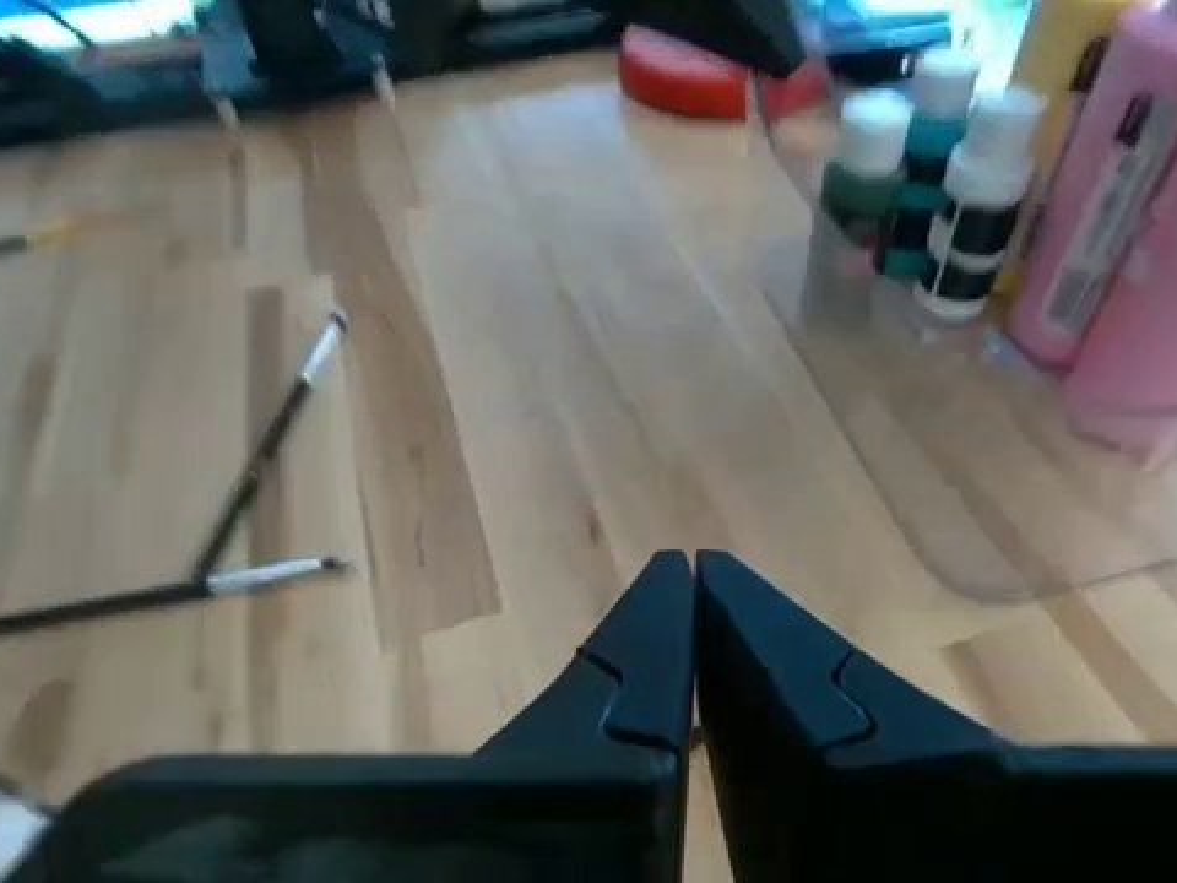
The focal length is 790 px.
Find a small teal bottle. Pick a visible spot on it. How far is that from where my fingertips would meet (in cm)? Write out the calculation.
Where the fingertips would meet: at (699, 580), depth ~ 10.9 cm
Small teal bottle: at (945, 64), depth ~ 33.5 cm
Forward = object depth - fingertip depth = 33.5 - 10.9 = 22.6 cm
Right of the fingertips ~ 12.7 cm
Down from the fingertips ~ -18.2 cm
Total distance = sqrt(forward**2 + right**2 + down**2) = sqrt(22.6**2 + 12.7**2 + (-18.2)**2) = 31.7 cm
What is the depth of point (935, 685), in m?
0.258
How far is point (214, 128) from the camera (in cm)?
54.2
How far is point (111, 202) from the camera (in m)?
0.480
